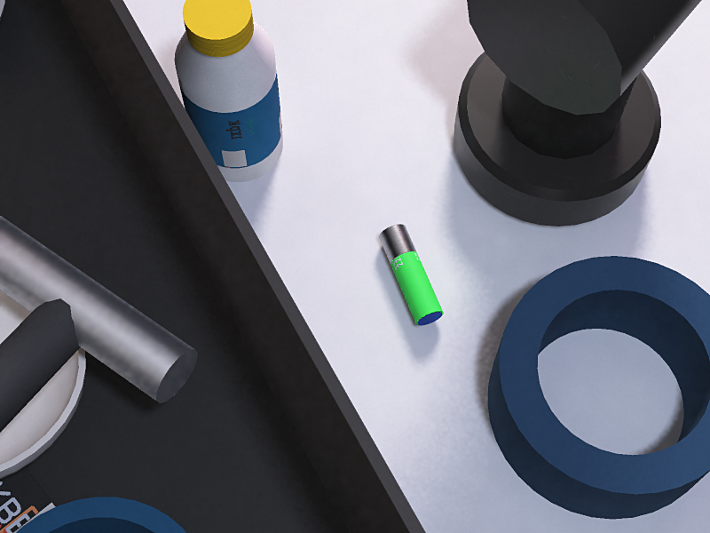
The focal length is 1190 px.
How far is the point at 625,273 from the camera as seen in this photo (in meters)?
0.537

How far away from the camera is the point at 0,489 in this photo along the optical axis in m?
0.531

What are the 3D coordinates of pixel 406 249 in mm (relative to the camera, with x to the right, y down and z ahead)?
(25, -8, 578)

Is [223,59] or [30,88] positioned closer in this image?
[223,59]

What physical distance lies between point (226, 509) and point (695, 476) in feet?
0.675

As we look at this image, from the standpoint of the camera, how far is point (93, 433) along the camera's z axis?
551 mm

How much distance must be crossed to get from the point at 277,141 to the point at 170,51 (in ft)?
0.301

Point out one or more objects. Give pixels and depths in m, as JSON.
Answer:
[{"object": "battery", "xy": [411, 274], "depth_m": 0.573}]

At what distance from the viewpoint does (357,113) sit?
0.626m

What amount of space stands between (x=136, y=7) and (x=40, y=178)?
0.116m

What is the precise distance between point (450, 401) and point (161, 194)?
7.08 inches

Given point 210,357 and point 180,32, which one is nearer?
point 210,357

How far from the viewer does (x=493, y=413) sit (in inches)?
21.48

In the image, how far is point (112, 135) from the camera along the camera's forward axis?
0.617 metres

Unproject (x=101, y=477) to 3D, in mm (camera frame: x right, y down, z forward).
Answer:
(-116, 96, 543)

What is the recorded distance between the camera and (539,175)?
1.876 ft

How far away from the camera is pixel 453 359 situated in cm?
57.0

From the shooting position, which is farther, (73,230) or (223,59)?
(73,230)
